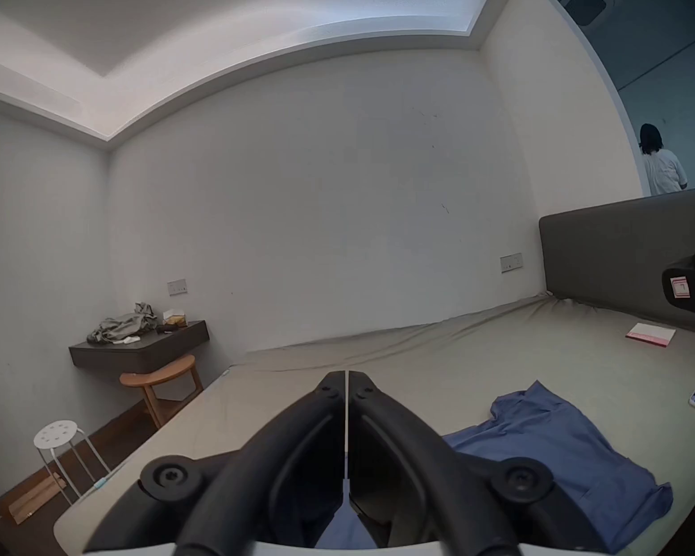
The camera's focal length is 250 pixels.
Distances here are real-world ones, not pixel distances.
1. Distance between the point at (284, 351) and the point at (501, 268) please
Around 1.40 m
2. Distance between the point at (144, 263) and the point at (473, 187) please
Around 2.33 m
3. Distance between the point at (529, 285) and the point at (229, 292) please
Around 1.94 m
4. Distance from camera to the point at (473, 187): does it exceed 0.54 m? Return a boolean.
True
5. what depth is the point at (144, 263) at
Around 1.50 m
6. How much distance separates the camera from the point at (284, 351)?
Around 1.41 m
